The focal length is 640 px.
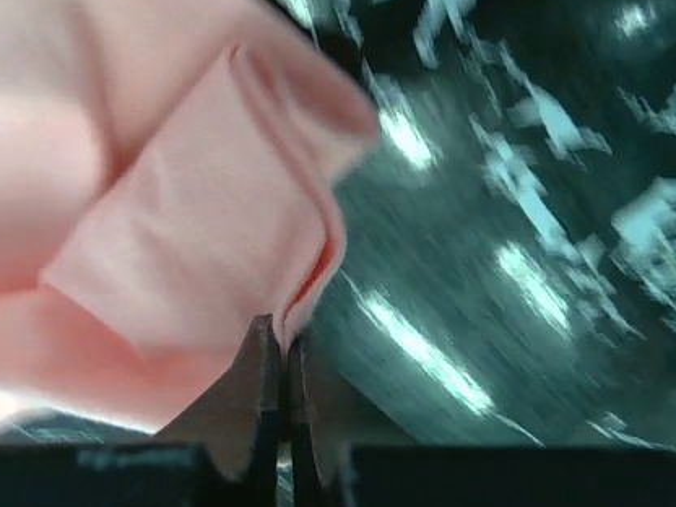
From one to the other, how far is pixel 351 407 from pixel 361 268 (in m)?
0.099

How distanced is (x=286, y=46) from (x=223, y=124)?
0.023 meters

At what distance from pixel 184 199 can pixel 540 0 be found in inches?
3.53

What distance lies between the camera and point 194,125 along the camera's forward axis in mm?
147

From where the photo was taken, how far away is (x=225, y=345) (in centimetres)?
16.6

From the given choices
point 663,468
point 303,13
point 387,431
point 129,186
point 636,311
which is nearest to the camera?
point 663,468

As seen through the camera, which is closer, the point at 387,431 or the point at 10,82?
the point at 387,431

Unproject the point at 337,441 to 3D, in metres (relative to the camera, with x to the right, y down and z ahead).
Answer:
(0.000, 0.023, 0.079)

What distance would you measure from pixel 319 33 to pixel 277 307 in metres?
0.063

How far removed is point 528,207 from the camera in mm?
165

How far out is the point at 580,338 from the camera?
20.0 cm

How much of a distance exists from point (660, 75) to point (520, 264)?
6.2 cm

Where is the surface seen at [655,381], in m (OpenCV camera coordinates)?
(0.102, 0.041, 0.211)

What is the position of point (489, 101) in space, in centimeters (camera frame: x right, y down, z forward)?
(3.4, -3.4, 14.5)

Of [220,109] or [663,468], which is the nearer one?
[663,468]

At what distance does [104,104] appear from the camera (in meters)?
0.151

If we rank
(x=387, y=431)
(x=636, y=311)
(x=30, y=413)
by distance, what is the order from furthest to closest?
1. (x=30, y=413)
2. (x=636, y=311)
3. (x=387, y=431)

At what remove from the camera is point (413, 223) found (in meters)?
0.174

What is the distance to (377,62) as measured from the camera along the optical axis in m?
0.141

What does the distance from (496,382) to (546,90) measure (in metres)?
0.115

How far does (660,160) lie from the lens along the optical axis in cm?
15.0

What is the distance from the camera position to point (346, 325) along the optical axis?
21.1 cm

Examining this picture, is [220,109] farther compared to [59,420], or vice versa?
[59,420]
